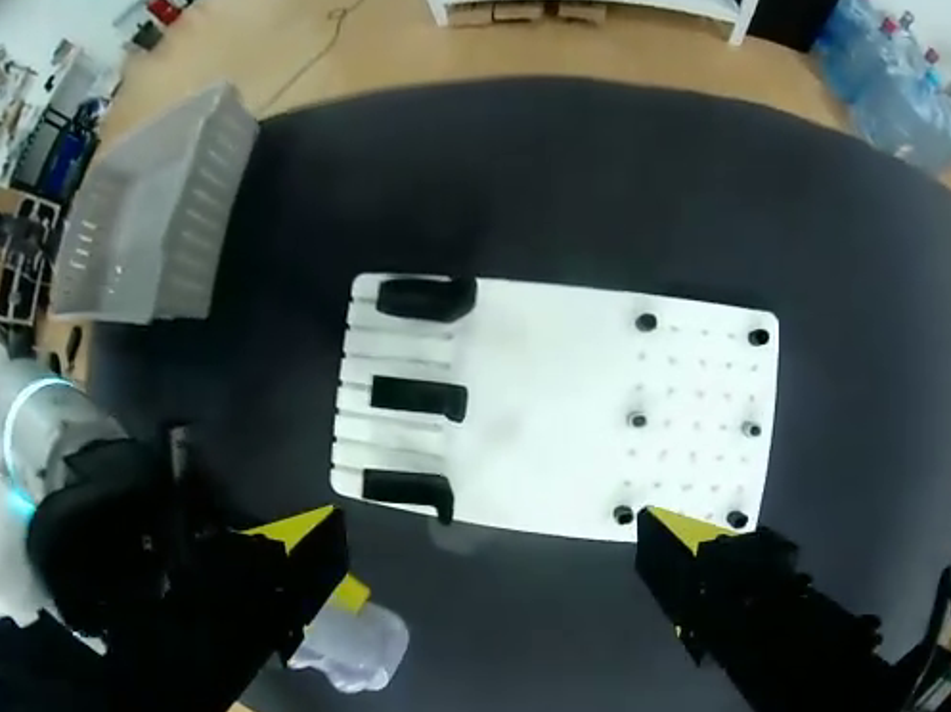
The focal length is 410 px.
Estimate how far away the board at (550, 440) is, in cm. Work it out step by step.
True span ≈ 15.8 cm
Opposite edges: (541, 532), (568, 285)
Apparent span = √((568 − 541)² + (532 − 285)²) = 248 px
Depth = focal length × true span ÷ apparent span = 410 × 15.8 ÷ 248 = 26.1 cm
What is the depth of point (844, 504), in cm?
21.5
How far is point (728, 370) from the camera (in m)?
0.233
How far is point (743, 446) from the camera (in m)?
0.228
